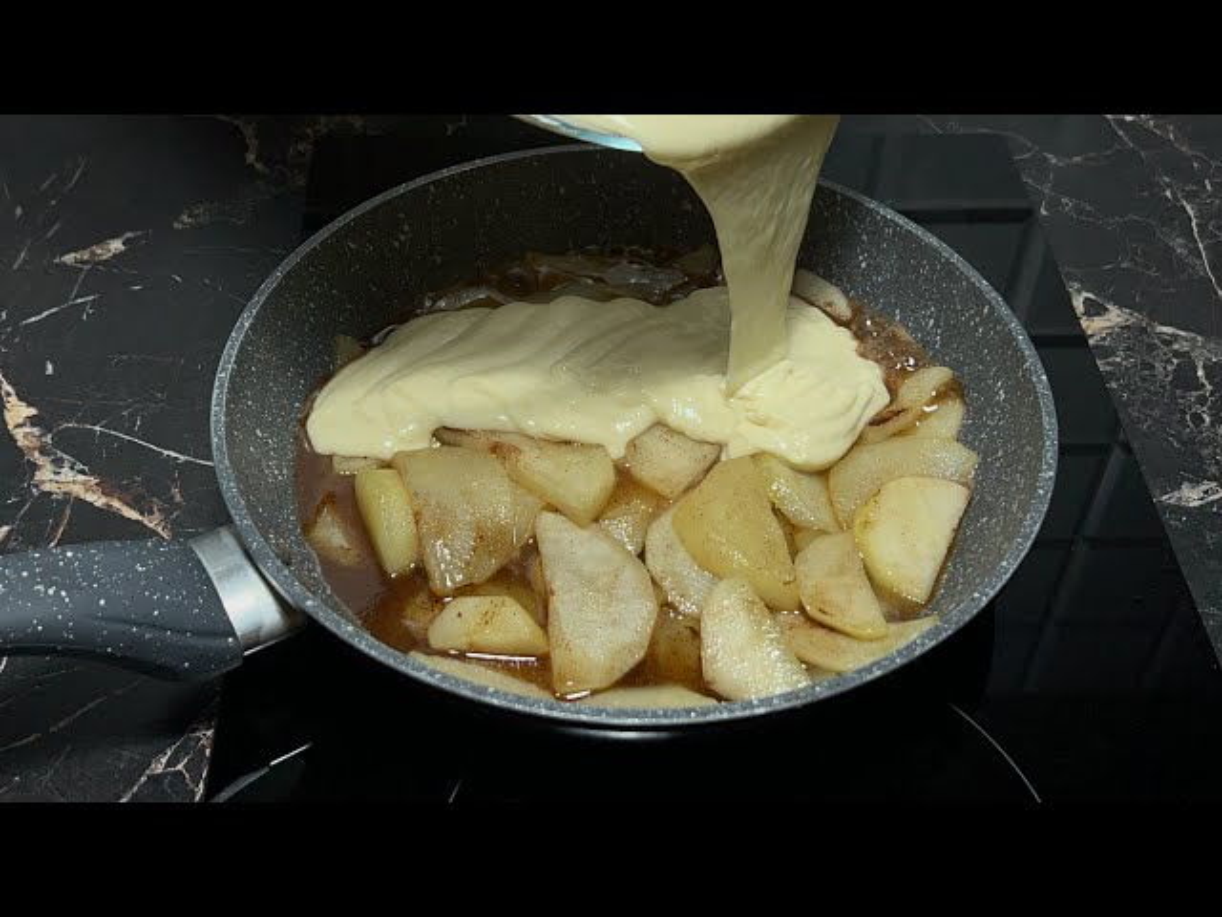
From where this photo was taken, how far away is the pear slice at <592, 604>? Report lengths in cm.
About 64.6 cm.
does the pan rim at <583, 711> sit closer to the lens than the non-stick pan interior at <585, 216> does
Yes.
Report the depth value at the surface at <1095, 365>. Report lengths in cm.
Maybe 74.4 cm.
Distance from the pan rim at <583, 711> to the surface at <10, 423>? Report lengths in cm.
~25.6 cm
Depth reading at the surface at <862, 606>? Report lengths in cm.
Somewhere near 64.8 cm.
